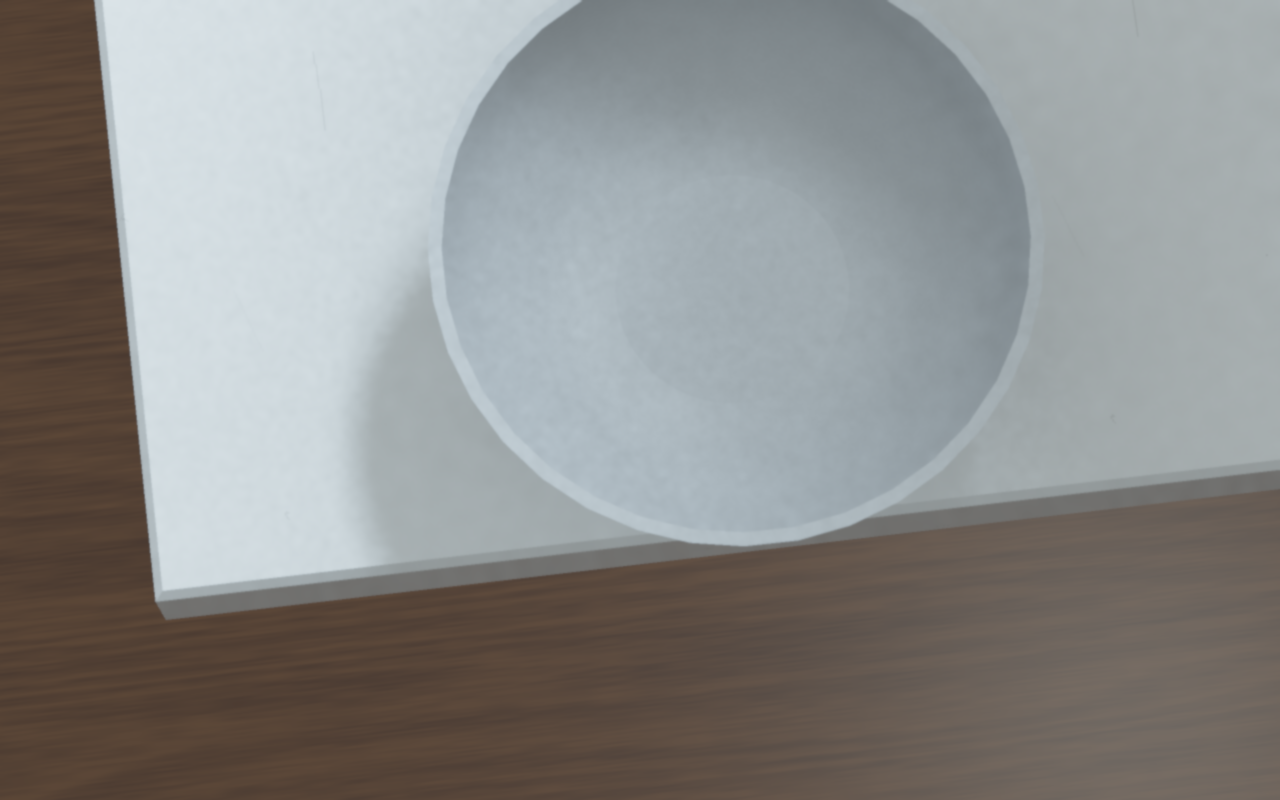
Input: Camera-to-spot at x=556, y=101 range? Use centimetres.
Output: 114.1 centimetres
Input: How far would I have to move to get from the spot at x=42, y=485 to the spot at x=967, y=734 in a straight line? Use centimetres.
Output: 33.8 centimetres
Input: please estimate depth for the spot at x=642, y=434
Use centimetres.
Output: 114.3 centimetres
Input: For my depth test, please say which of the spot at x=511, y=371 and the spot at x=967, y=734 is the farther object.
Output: the spot at x=967, y=734
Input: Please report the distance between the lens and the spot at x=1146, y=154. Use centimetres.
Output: 116.5 centimetres
